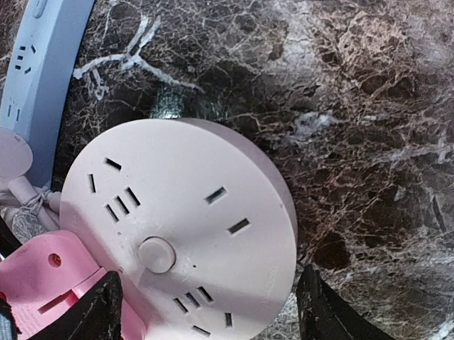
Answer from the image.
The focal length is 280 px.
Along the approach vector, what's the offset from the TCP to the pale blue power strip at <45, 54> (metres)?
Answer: 0.08 metres
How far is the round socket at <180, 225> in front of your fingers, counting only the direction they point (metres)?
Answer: 0.01 metres
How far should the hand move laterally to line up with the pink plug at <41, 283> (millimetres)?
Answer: 65 millimetres left
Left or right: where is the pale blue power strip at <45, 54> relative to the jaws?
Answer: left
